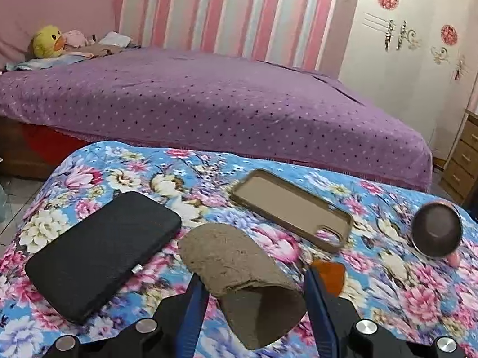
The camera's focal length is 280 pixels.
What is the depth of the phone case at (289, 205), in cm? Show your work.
True size ≈ 15.2 cm
Edges: (242, 180), (348, 237)
Size in the image = √((348 − 242)² + (237 − 180)²) = 120 px
Distance = focal length × true size ÷ size in the image = 280 × 15.2 ÷ 120 = 35.5 cm
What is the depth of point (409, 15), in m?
1.730
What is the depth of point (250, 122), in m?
0.895
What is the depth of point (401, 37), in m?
1.857
